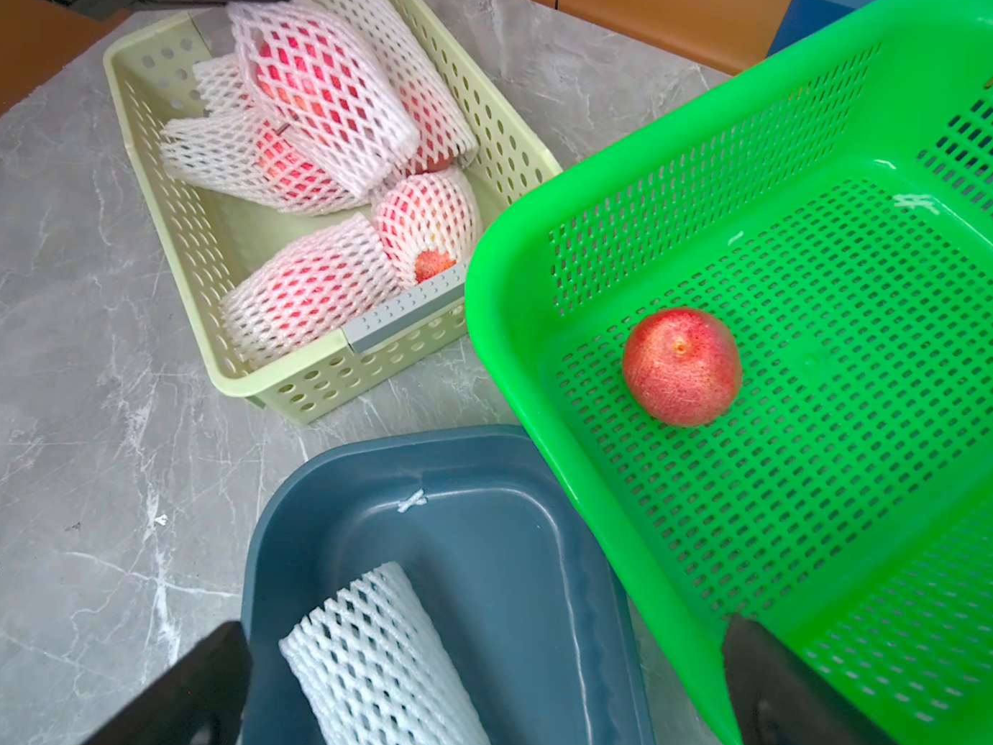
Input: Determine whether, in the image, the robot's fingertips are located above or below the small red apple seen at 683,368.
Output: Below
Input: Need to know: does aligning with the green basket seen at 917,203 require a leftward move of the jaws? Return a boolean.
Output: False
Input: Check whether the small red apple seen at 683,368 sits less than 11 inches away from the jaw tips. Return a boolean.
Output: True
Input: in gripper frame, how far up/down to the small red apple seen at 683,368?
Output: 2.7 centimetres down
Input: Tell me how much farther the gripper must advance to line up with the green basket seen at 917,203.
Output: 29.5 centimetres
